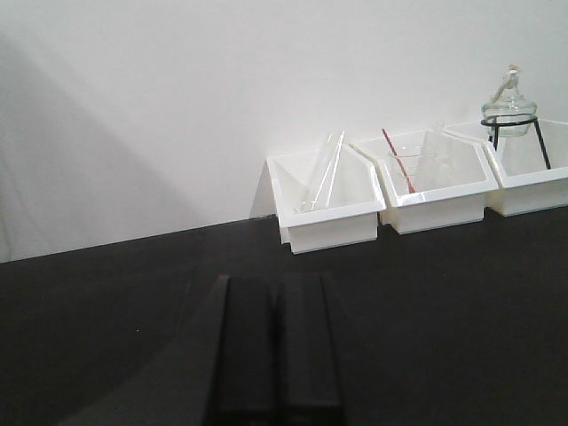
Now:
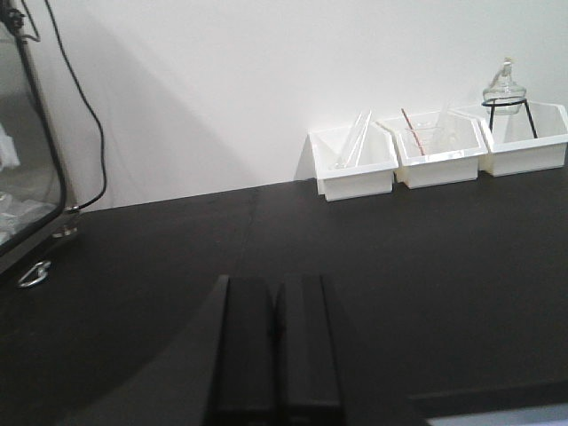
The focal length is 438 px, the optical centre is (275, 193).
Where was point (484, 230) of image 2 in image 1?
[523, 313]
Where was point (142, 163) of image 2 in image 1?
[49, 202]
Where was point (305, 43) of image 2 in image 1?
[259, 47]
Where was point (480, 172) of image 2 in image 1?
[485, 210]
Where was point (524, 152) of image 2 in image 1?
[542, 185]
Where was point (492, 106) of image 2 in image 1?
[495, 127]
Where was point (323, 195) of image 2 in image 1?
[288, 244]
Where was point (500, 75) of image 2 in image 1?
[505, 88]
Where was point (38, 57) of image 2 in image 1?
out of view
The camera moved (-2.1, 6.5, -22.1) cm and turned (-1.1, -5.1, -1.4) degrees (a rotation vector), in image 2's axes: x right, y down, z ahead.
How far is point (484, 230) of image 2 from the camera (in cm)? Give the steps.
Match in image 1: (523, 313)
Lens distortion: small
Without the rotation = (523, 313) rotated by (1.1, 5.1, 1.4) degrees = (573, 317)
Parallax in x = 573 - 484 = 89 px
Pixels from centre = 573 - 275 = 298 px
Depth = (focal length · move right - pixels from centre · move ahead) / parallax = (438 · (-2.1) - 298 · (-22.1)) / 89 = (-919.8 - (-6585.8)) / 89 = 5666 / 89 = 63.7 cm
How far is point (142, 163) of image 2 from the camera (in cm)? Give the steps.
Match in image 1: (49, 202)
Lens distortion: small
Without the rotation = (49, 202) rotated by (1.1, 5.1, 1.4) degrees = (96, 189)
Parallax in x = 96 - 142 = -46 px
Pixels from centre = 96 - 275 = -179 px
Depth = (focal length · move right - pixels from centre · move ahead) / parallax = (438 · (-2.1) - (-179) · (-22.1)) / (-46) = (-919.8 - 3955.9) / (-46) = -4875.7 / (-46) = 106.0 cm
